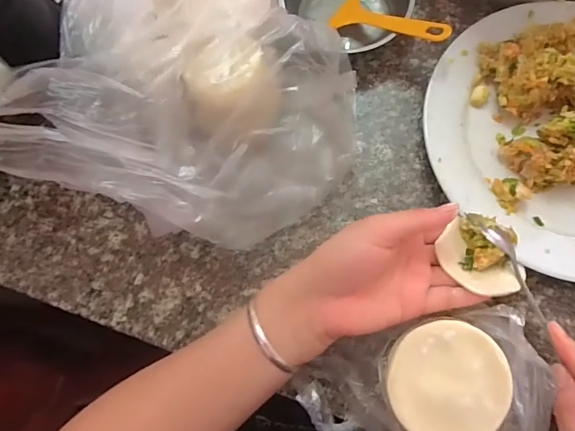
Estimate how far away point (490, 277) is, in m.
0.31
